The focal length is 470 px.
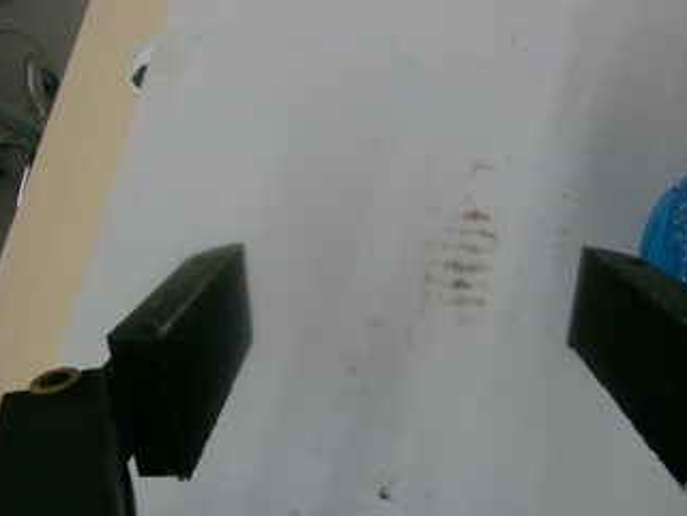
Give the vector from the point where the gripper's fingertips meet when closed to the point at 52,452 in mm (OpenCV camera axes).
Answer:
(-49, 15, -56)

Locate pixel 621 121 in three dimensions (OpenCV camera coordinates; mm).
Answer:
(177, -87, 287)

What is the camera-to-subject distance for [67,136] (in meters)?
0.40

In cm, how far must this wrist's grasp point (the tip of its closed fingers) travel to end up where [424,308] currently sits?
18.3

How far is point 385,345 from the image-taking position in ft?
0.96

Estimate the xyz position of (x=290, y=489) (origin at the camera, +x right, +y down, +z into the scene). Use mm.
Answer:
(-32, 142, 287)

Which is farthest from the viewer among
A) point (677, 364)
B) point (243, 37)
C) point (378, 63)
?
point (243, 37)

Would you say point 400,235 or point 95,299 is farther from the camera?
point 95,299

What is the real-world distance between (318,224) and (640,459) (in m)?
0.24

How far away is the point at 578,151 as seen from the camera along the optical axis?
28.9 centimetres

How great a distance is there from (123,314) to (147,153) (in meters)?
0.12

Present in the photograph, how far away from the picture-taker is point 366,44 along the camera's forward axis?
13.07 inches

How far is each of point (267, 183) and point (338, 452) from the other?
183 mm

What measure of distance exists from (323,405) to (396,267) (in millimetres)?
98

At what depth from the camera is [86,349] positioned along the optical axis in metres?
0.33

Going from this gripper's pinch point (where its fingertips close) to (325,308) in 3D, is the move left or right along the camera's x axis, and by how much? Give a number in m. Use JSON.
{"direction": "left", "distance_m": 0.026}

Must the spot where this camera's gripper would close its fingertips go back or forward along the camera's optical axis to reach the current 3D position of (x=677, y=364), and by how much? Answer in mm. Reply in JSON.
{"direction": "back", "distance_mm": 41}

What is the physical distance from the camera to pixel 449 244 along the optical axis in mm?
295

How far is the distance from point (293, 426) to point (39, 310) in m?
0.23

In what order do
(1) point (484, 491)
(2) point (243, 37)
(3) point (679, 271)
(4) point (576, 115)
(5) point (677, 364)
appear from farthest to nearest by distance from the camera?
1. (2) point (243, 37)
2. (4) point (576, 115)
3. (1) point (484, 491)
4. (3) point (679, 271)
5. (5) point (677, 364)

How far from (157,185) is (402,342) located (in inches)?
8.24

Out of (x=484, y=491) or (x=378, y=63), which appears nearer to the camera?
(x=484, y=491)

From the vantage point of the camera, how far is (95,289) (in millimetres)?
341

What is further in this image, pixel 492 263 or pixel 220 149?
pixel 220 149

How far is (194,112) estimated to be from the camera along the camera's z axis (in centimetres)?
35.1

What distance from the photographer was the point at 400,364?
288mm

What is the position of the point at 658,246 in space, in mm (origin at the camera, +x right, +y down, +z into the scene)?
(172, -6, 245)
